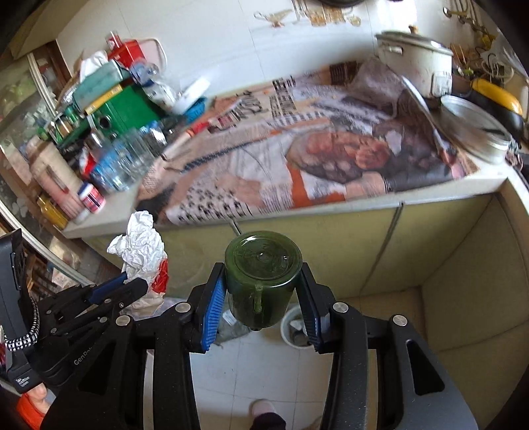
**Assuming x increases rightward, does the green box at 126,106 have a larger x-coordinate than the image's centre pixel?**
no

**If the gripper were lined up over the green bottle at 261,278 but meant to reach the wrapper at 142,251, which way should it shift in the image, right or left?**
left

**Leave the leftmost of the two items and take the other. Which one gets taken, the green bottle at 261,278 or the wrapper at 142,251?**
the green bottle

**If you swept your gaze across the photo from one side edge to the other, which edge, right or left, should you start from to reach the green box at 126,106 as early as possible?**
left

